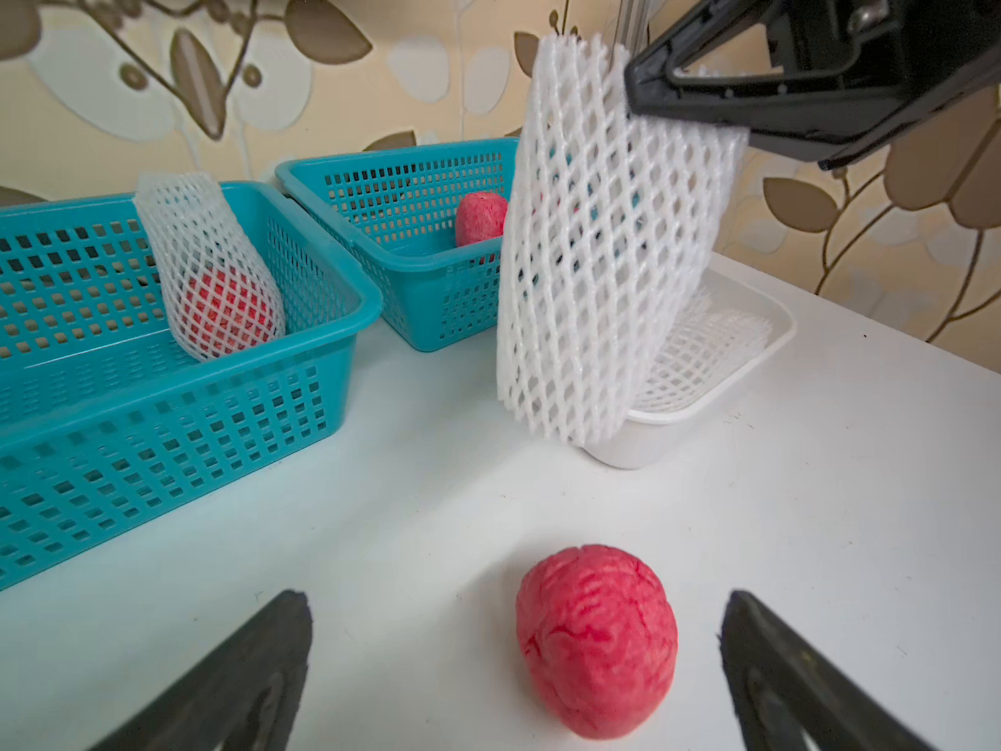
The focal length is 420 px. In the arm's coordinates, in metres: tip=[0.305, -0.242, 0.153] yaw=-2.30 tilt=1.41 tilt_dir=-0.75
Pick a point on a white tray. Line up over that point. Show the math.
White tray: pixel (637, 444)
Spot straight below the gripper: below the image
Error right in the image ≈ 0.094 m
Error up in the image ≈ 0.156 m
Image right, in the arm's axes = (cos(yaw), sin(yaw)) = (cos(-2.30), sin(-2.30)) = (-0.666, -0.746)
Image up, in the arm's axes = (-sin(yaw), cos(yaw)) = (0.746, -0.666)
Move = error right · image right + error up · image up = 0.094 · (-0.666, -0.746) + 0.156 · (0.746, -0.666) = (0.054, -0.174) m
New position = tip + move = (0.305, -0.242) + (0.054, -0.174) = (0.359, -0.416) m
Length of the move = √(0.054² + (-0.174)²) = 0.182 m
Already lined up (within 0.02 m)? 0.182 ≥ 0.02, so no
